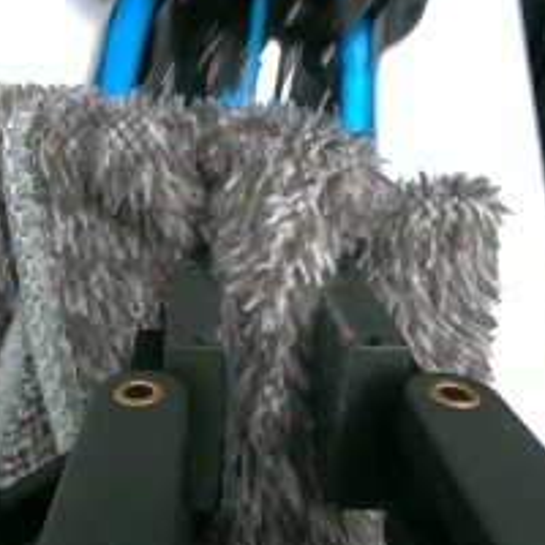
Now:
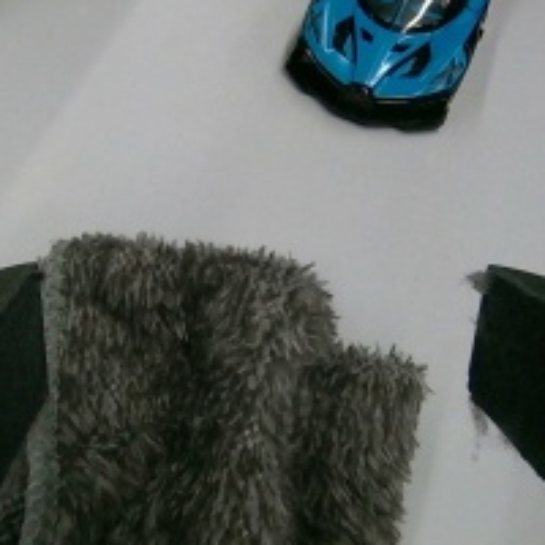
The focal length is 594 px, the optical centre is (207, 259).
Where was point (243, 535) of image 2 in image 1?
moved
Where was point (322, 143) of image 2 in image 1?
hidden
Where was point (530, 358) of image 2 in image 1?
on the gripper
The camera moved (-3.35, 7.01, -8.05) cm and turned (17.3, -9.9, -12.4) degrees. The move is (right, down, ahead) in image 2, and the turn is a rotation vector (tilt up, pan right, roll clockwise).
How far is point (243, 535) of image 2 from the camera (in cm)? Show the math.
In image 1: it moved, so can't triangulate
Estimated depth ~ 10.9 cm
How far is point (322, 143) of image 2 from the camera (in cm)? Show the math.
In image 1: hidden, so can't triangulate
Estimated depth ~ 22.8 cm
